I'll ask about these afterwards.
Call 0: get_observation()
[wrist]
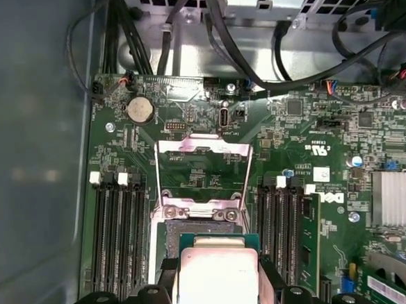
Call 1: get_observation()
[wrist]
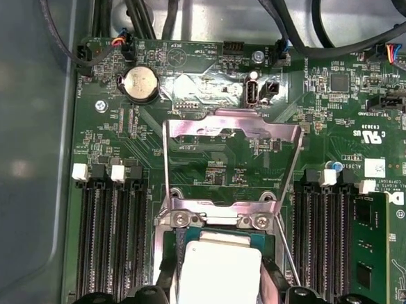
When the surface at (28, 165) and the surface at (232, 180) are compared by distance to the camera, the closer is the surface at (28, 165).
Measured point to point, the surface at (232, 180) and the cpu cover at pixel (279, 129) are 5.8 cm apart.
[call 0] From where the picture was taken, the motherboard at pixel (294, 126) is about 22.1 cm away.
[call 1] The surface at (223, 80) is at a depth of 17.1 cm.
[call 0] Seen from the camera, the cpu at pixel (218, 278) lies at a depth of 14.5 cm.
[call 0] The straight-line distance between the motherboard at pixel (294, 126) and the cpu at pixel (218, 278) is 13.4 cm.
